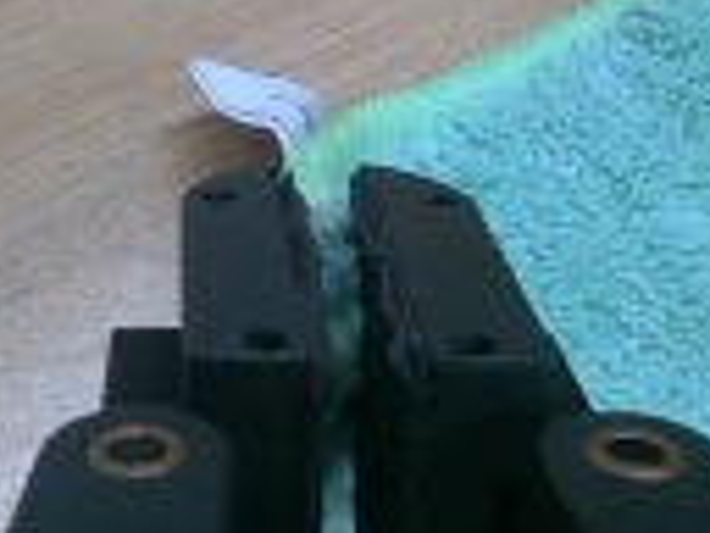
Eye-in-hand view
depth of the spot at pixel (241, 463)	8.4 cm
estimated depth of the small white tag at (252, 91)	15.2 cm
the spot at pixel (357, 385) range from camera	10.2 cm
the spot at pixel (357, 280) depth value	10.9 cm
depth of the spot at pixel (596, 91)	16.6 cm
viewer distance to the spot at pixel (446, 463)	8.4 cm
range to the spot at pixel (490, 380)	8.4 cm
the spot at pixel (668, 458) observed depth	7.9 cm
